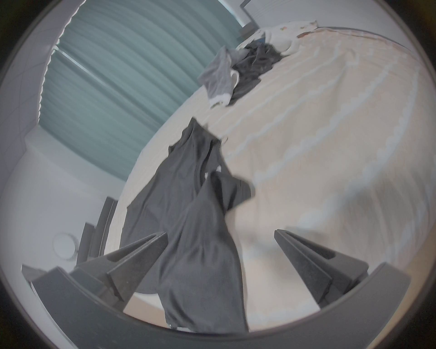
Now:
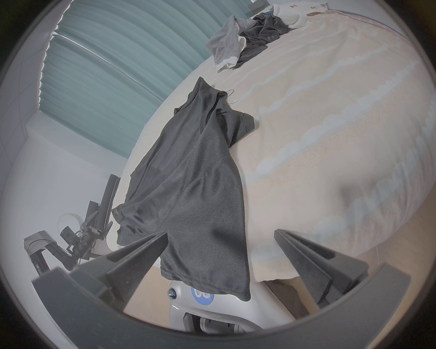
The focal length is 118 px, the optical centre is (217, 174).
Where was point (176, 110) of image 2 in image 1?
[170, 148]
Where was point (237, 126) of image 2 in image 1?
[233, 195]
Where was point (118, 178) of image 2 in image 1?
[115, 201]
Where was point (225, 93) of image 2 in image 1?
[219, 141]
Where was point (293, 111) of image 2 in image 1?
[291, 183]
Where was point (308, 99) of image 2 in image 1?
[308, 166]
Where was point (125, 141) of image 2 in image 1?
[122, 164]
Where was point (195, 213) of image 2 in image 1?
[196, 277]
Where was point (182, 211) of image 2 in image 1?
[183, 272]
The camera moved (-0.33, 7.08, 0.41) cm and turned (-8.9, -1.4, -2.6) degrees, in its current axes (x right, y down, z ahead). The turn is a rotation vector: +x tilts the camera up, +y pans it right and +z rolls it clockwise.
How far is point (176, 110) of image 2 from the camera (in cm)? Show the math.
Same point in image 1: (170, 148)
Lens distortion: too large to triangulate
Depth ~ 39.6 cm
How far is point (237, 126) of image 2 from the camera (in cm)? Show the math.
Same point in image 1: (233, 195)
Lens distortion: small
Corrected for the turn = (233, 195) rotated by (8.9, 1.4, 2.6) degrees = (235, 177)
Disparity in y = 177 - 126 = 51 px
Pixels from centre = 177 - 174 = 3 px
Depth = (focal length * move down - pixels from centre * move ahead) / disparity = (118 * 7.08 - 3 * 0.41) / 51 = (835.44 - 1.23) / 51 = 834.21 / 51 = 16.4 cm
